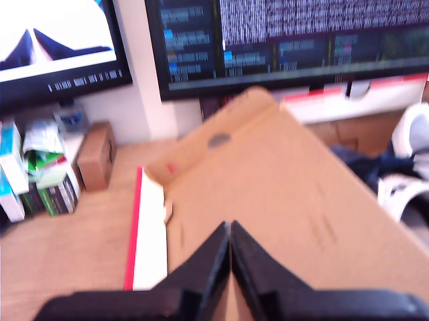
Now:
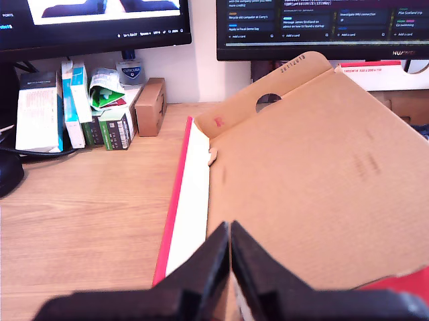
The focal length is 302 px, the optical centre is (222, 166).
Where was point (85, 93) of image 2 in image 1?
[17, 161]
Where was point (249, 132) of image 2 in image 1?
[203, 179]
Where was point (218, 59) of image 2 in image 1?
[162, 100]
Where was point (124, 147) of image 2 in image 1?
[70, 211]
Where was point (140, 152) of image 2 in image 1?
[89, 214]
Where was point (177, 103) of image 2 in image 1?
[128, 143]
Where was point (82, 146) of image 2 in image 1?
[22, 217]
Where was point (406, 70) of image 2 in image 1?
[348, 94]
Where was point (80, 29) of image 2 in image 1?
[3, 89]
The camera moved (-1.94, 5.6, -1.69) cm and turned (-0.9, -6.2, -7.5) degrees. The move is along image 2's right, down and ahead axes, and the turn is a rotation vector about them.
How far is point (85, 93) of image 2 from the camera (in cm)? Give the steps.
In image 1: (17, 161)
Lens distortion: small
Without the rotation = (17, 161) rotated by (0.9, 6.2, 7.5) degrees = (64, 134)
Shift in y = 134 − 93 = 41 px
Pixels from centre = 134 − 166 = -32 px
Depth = (focal length × move down − pixels from centre × move ahead) ÷ shift = (302 × 5.6 − (-32) × (-1.69)) ÷ 41 = (1691.2 − 54.08) ÷ 41 = 1637.12 ÷ 41 = 39.9 cm
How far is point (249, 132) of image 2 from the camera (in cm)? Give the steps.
In image 1: (203, 179)
Lens distortion: small
Without the rotation = (203, 179) rotated by (0.9, 6.2, 7.5) degrees = (234, 174)
Shift in y = 174 − 132 = 42 px
Pixels from centre = 174 − 166 = 8 px
Depth = (focal length × move down − pixels from centre × move ahead) ÷ shift = (302 × 5.6 − 8 × (-1.69)) ÷ 42 = (1691.2 − (-13.52)) ÷ 42 = 1704.72 ÷ 42 = 40.6 cm
